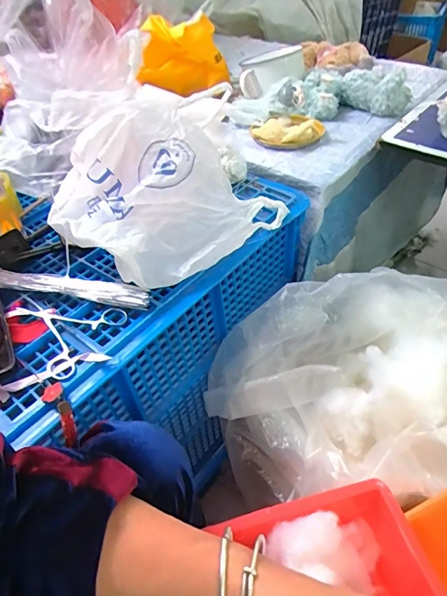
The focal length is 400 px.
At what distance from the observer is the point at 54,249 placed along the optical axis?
61.1 cm

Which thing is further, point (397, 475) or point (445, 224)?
point (445, 224)

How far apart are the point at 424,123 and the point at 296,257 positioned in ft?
1.122

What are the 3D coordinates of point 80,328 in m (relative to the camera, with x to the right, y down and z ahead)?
(-0.177, 0.038, 0.500)

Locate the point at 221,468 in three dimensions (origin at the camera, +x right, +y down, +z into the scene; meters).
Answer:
(-0.004, 0.366, 0.863)

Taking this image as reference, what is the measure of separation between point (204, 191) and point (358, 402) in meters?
0.358

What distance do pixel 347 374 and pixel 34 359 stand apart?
452 millimetres

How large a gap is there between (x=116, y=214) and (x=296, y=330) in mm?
287

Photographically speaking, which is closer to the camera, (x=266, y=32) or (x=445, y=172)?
(x=445, y=172)

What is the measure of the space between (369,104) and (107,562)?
89.6 cm

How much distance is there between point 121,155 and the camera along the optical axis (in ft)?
1.718

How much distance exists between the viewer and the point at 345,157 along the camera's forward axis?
723mm

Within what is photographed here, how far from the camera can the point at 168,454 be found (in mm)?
392

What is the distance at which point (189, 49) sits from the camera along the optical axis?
904 mm

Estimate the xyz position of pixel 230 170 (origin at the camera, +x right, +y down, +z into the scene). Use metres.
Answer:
(0.012, -0.211, 0.664)

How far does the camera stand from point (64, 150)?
0.615 m

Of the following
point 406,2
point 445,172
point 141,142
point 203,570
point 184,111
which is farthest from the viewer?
point 406,2

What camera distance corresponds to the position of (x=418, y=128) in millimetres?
731

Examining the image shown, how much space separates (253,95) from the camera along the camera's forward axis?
91.7cm

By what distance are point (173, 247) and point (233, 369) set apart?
0.200m

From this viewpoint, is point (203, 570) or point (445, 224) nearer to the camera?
point (203, 570)

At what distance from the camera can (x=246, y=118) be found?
2.847 ft

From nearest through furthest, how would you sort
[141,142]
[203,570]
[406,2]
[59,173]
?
1. [203,570]
2. [141,142]
3. [59,173]
4. [406,2]
